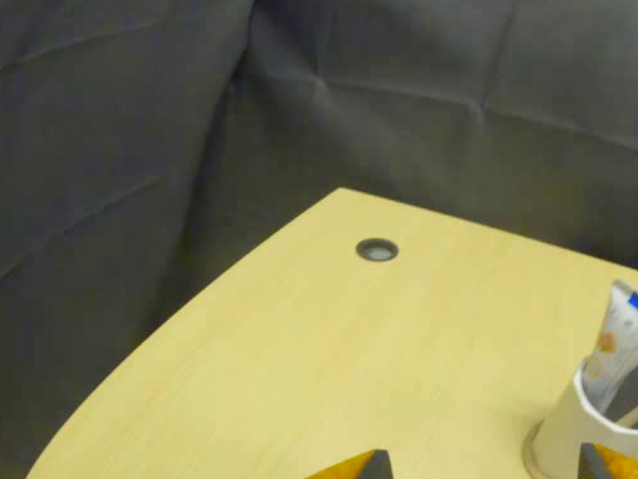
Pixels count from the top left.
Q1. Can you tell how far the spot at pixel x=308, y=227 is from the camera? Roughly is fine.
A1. It's roughly 68 cm from the lens.

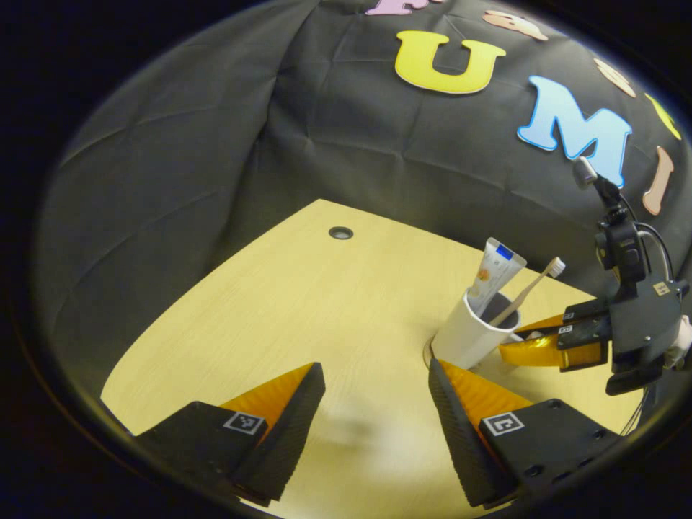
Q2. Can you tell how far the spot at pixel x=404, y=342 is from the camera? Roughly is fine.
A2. It's roughly 35 cm from the lens.

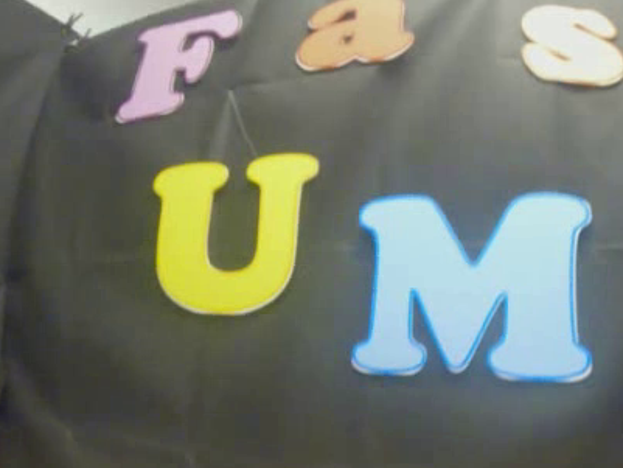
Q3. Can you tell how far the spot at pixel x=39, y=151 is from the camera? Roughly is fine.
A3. It's roughly 121 cm from the lens.

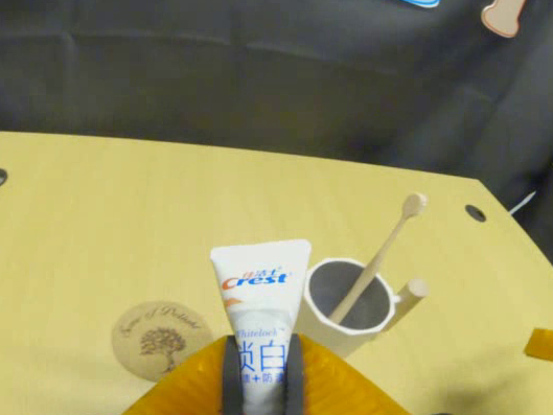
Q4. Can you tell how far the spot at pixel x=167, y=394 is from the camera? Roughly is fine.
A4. It's roughly 9 cm from the lens.

